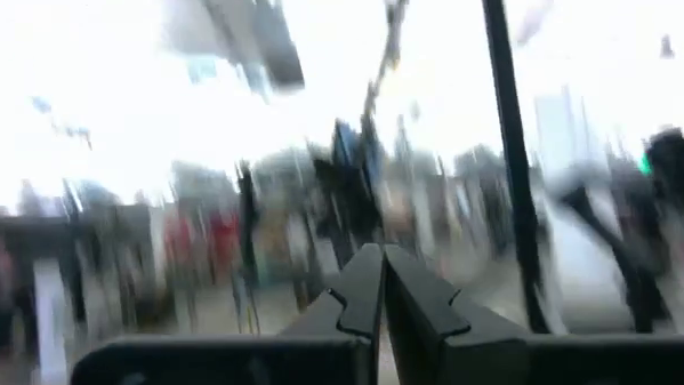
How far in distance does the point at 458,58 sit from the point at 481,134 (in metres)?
0.574

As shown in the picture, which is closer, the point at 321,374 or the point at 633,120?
the point at 321,374

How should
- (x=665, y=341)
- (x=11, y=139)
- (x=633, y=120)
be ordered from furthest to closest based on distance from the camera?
(x=11, y=139) → (x=633, y=120) → (x=665, y=341)

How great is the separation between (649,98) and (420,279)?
9.698ft

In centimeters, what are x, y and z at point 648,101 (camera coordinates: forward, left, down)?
(226.0, -191.1, -57.1)

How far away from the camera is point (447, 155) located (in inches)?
107.59

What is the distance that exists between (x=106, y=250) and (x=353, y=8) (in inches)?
112.51

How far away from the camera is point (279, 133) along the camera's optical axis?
307.1cm

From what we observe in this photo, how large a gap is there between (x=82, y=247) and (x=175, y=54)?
1.773 m

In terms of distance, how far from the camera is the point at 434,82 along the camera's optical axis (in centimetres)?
272.7

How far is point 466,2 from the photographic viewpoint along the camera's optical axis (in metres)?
2.627

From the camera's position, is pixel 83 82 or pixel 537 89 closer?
pixel 537 89

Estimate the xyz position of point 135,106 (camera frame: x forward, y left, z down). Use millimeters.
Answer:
(3052, 1702, -706)

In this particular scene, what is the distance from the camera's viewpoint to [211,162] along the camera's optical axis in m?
3.132

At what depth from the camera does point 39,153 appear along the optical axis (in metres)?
2.881

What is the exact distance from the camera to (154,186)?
124.69 inches

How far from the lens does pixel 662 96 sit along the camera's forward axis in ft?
7.372

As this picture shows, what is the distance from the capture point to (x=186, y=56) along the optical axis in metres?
3.089

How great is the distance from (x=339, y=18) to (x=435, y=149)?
4.106 feet

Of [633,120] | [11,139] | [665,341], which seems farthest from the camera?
[11,139]

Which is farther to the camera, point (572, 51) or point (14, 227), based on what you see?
point (14, 227)

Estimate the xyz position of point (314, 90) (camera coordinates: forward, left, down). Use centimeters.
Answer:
(299.2, 22.0, -82.0)

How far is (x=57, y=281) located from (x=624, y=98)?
168.91 inches
